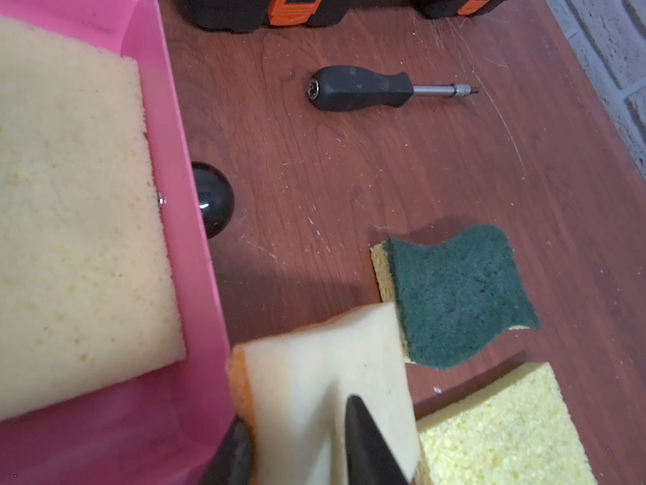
aligned with the sponge at 453,284 within 5.1 centimetres?
No

In this picture, how far from the camera is the sponge at 453,284? Answer in a sentence.
The distance between the lens and the sponge at 453,284 is 19.8 centimetres.

